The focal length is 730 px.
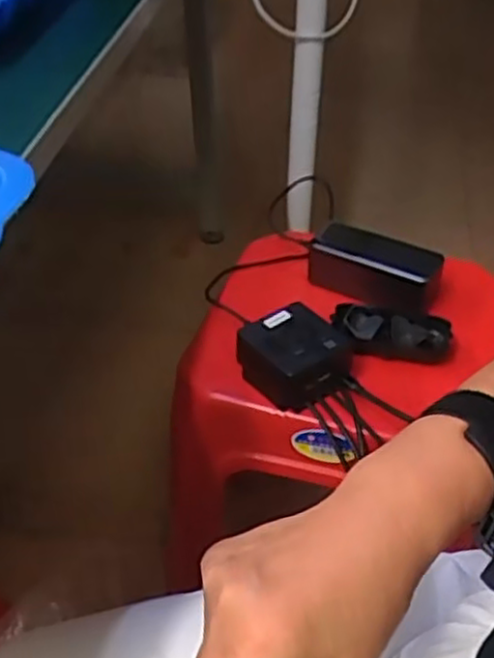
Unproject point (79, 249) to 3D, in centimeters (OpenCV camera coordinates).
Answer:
(-31.3, -14.0, 145.2)

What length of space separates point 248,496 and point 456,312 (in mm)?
270

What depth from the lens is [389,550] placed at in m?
0.295

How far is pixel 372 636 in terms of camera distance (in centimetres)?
28.0

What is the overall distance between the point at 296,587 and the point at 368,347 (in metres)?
0.415

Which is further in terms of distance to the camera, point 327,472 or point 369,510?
point 327,472

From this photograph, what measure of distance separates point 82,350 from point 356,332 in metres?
0.872

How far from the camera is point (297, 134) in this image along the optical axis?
1.048m

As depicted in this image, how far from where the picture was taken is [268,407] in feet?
2.094

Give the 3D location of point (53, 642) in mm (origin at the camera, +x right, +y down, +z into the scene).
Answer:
(-132, 215, 486)

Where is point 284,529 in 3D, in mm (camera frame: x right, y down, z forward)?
(16, 88, 310)

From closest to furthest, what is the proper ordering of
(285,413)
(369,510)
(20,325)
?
1. (369,510)
2. (285,413)
3. (20,325)

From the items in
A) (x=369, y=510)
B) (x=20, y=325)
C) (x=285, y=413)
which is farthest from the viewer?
(x=20, y=325)

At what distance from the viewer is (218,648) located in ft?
0.907

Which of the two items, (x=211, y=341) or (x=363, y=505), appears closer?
(x=363, y=505)

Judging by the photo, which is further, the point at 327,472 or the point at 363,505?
the point at 327,472

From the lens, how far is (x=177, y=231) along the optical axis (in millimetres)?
1766

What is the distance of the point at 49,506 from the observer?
1.113 metres

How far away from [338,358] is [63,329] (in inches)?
35.40

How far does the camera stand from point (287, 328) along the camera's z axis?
65.1 centimetres

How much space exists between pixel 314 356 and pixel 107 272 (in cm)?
94.7

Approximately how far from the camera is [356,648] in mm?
276

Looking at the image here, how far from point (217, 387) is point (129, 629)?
0.825ft
